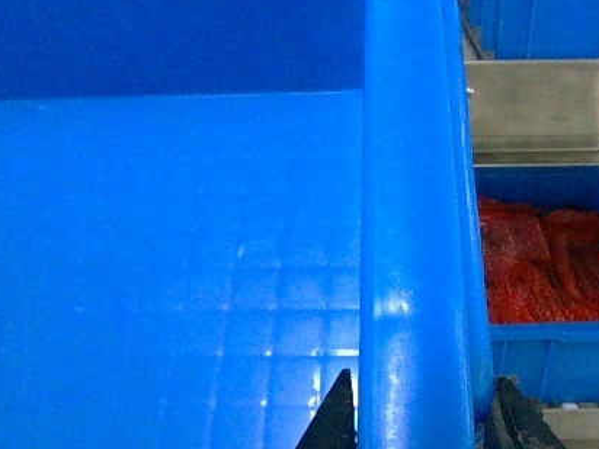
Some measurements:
deeper of the point at [339, 324] and the point at [87, 138]: the point at [87, 138]
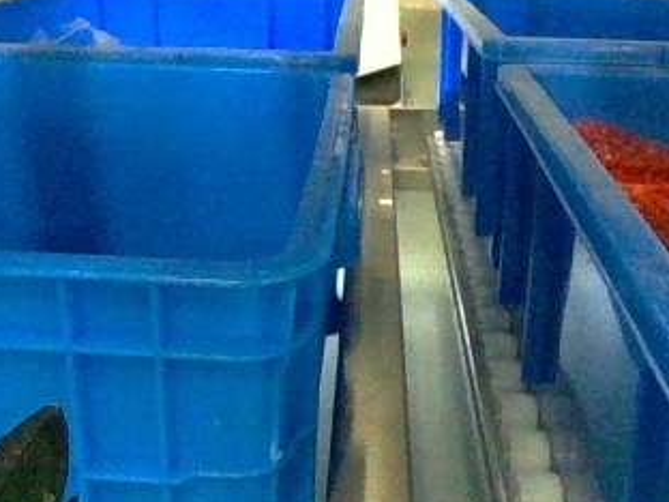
deeper of the point at [80, 273] and the point at [498, 348]: the point at [498, 348]
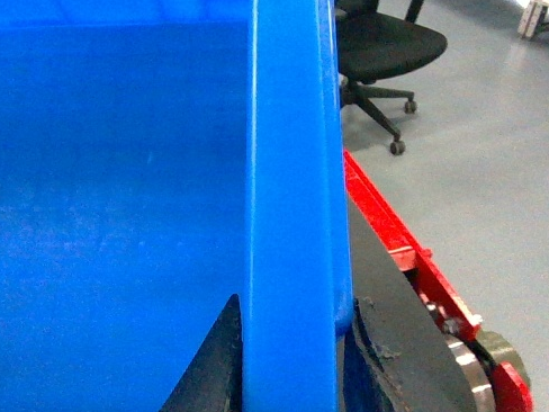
deeper of the point at [169, 2] and the point at [183, 406]: the point at [169, 2]
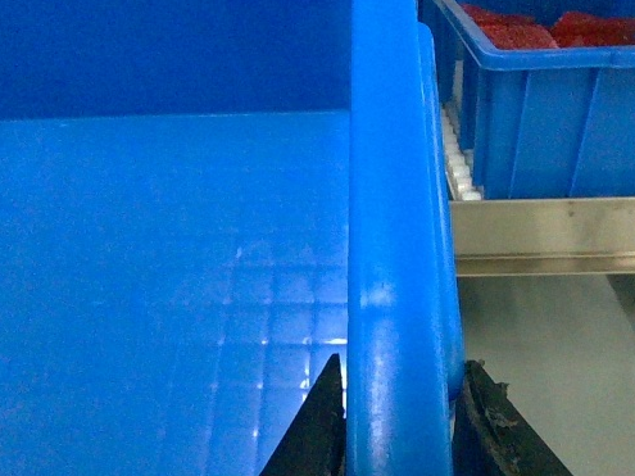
deeper of the point at [541, 132] and the point at [358, 320]: the point at [541, 132]
